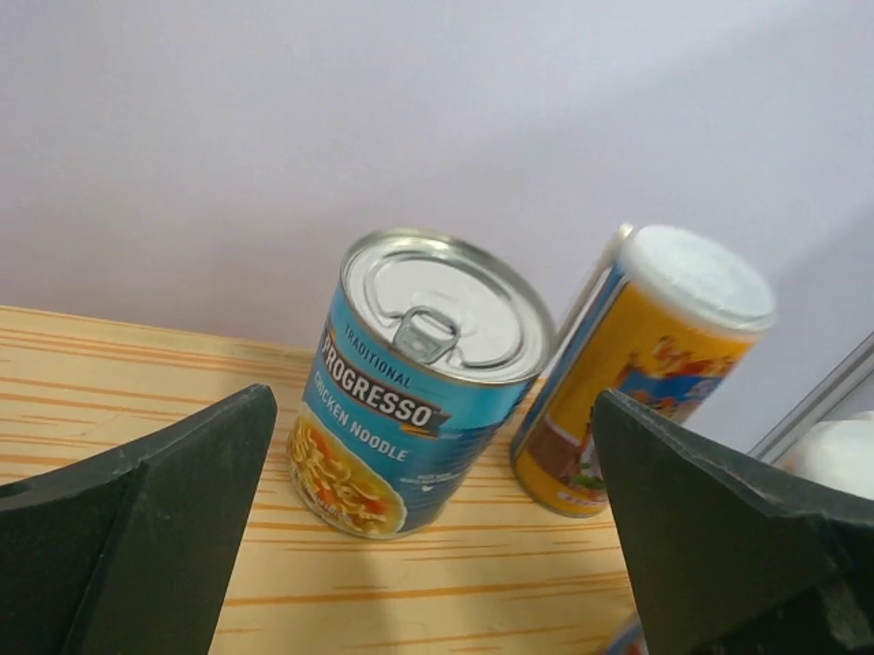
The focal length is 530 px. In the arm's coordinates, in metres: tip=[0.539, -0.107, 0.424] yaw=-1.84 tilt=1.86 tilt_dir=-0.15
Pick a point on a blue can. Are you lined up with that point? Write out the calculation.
Blue can: pixel (434, 344)
Where the gripper would land, going straight down: (324, 604)
Offset right in the picture ≈ 0.003 m
Offset up in the picture ≈ 0.032 m
Picture right, in the arm's axes = (cos(yaw), sin(yaw)) = (cos(-1.84), sin(-1.84)) = (-0.266, -0.964)
Picture up, in the arm's axes = (-sin(yaw), cos(yaw)) = (0.964, -0.266)
Move = offset right · picture right + offset up · picture up = 0.003 · (-0.266, -0.964) + 0.032 · (0.964, -0.266) = (0.030, -0.011) m
Goal = tip + move = (0.539, -0.107) + (0.030, -0.011) = (0.569, -0.118) m
Distance to move = √(0.030² + (-0.011)²) = 0.032 m
Lined up (within 0.02 m)? 0.032 ≥ 0.02, so no
